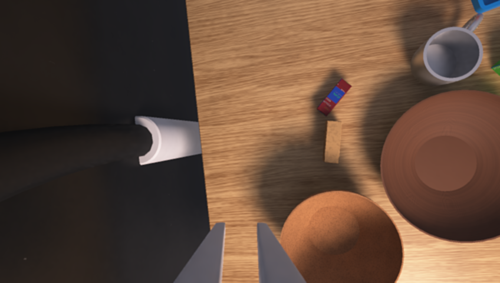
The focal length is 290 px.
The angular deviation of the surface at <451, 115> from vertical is 56 degrees.
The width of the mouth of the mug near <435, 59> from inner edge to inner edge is 2.6 inches.
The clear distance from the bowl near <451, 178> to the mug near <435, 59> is 0.5 inches.
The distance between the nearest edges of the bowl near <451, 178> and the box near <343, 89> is 3.4 inches.
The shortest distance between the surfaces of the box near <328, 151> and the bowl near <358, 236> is 1.6 inches.
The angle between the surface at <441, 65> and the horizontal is 0 degrees.
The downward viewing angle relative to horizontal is 79 degrees.
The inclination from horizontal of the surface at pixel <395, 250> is 79 degrees.
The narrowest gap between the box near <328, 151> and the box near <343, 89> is 0.3 inches.
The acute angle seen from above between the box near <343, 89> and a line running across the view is 51 degrees.
